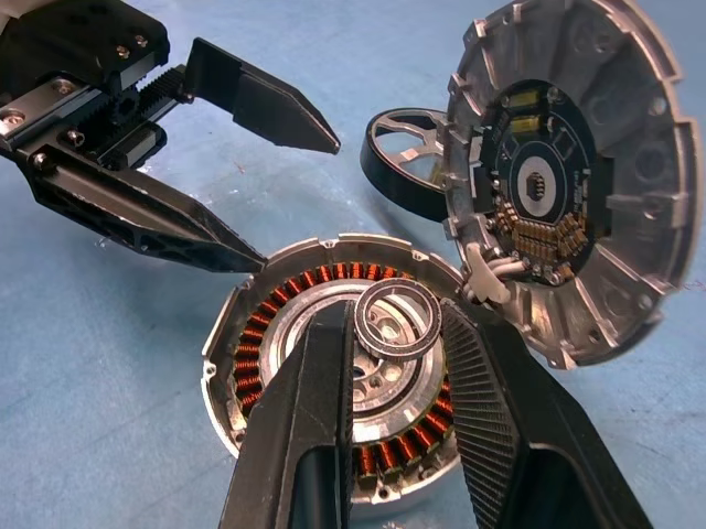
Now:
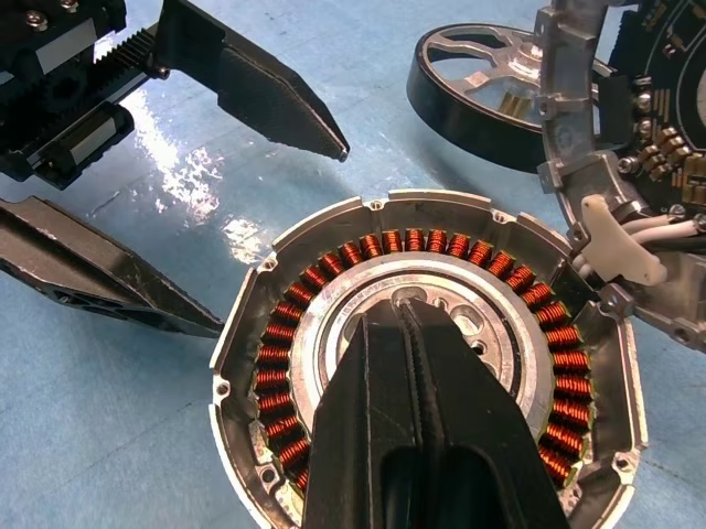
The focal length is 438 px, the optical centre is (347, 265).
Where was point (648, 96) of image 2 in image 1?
[497, 182]
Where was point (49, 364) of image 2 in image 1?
[63, 361]
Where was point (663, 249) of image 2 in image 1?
[508, 279]
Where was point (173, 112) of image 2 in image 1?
[171, 162]
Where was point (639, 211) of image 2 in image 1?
[498, 254]
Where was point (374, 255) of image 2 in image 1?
[326, 280]
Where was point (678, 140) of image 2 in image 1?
[512, 211]
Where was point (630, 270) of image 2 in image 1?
[491, 293]
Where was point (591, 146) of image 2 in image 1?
[472, 210]
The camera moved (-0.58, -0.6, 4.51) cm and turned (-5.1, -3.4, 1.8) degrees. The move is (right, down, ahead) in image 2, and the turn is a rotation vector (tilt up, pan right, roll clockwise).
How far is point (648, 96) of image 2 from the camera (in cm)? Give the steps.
Same point in image 1: (497, 182)
Lens distortion: small
Without the rotation = (497, 182) rotated by (5.1, 3.4, -1.8) degrees = (527, 133)
Disparity in x = 527 - 648 = -121 px
Pixels from centre = 527 - 347 = 180 px
Depth = (focal length · move right - pixels from centre · move ahead) / disparity = (438 · (-0.58) - 180 · 4.51) / (-121) = (-254.04 - 811.8) / (-121) = -1065.84 / (-121) = 8.8 cm
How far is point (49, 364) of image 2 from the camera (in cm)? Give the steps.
Same point in image 1: (63, 361)
Lens distortion: small
Without the rotation = (63, 361) rotated by (5.1, 3.4, -1.8) degrees = (105, 326)
Disparity in x = 105 - 49 = 56 px
Pixels from centre = 105 - 347 = -242 px
Depth = (focal length · move right - pixels from centre · move ahead) / disparity = (438 · (-0.58) - (-242) · 4.51) / 56 = (-254.04 - (-1091.42)) / 56 = 837.38 / 56 = 15.0 cm
